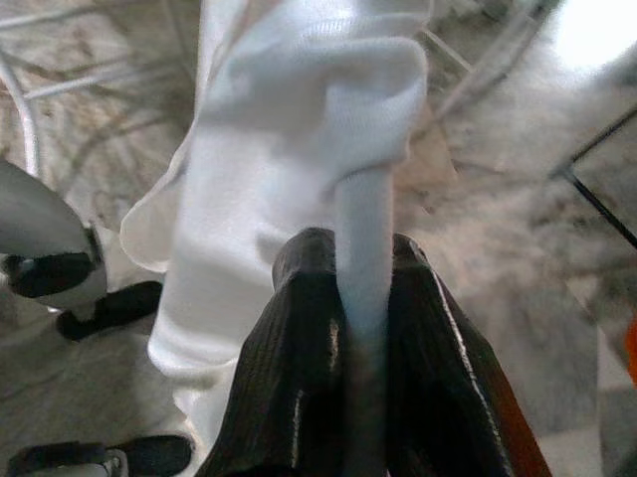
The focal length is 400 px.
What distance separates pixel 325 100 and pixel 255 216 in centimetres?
5.2

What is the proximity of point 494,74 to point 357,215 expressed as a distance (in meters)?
1.29

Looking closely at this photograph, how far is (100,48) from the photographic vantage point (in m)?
0.98

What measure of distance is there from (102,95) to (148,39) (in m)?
0.21

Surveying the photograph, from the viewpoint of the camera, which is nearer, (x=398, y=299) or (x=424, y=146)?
(x=398, y=299)

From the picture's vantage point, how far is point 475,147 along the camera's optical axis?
1031 mm

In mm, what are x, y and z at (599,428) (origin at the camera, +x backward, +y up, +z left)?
(-799, -386, -558)

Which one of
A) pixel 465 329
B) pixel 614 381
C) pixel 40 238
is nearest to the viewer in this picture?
pixel 465 329

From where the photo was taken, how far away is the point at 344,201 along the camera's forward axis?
70mm

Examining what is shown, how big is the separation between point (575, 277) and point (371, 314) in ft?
3.40

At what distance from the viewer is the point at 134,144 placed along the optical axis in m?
0.90

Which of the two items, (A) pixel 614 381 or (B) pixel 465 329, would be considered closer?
(B) pixel 465 329

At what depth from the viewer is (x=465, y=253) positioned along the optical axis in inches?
35.41

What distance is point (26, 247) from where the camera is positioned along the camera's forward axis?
393mm

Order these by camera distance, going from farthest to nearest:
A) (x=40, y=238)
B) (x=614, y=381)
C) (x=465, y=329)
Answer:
(x=614, y=381) > (x=40, y=238) > (x=465, y=329)

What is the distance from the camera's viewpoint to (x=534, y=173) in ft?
3.36

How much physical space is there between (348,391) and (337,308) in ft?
0.04

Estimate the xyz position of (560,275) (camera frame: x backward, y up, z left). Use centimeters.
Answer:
(-91.5, -9.4, -55.3)

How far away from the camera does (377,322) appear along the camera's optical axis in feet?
0.21

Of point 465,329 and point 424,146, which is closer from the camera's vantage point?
point 465,329

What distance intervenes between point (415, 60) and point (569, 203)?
3.656 ft

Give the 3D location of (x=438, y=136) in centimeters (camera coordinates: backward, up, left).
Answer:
(-102.8, 25.1, -30.6)

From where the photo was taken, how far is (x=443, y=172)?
38.66 inches
